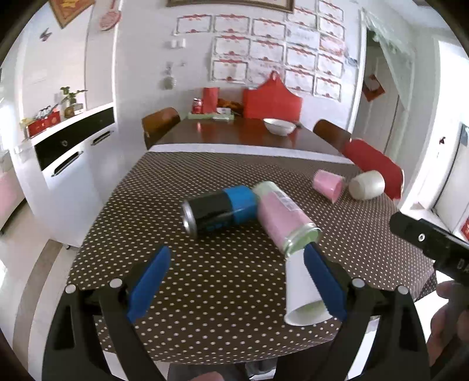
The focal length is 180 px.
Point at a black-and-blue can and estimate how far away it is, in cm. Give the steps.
Pixel: (205, 213)
Endpoints: (214, 192), (224, 227)
Apparent size = √((224 - 214)² + (227 - 192)²) = 36 px
Actual size ≈ 5.7 cm
Depth = focal length × actual size / apparent size = 180 × 5.7 / 36 = 28.5 cm
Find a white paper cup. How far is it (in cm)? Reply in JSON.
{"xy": [307, 308], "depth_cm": 18.3}
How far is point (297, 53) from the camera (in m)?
1.023
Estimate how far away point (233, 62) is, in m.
1.078
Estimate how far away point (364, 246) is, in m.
0.287
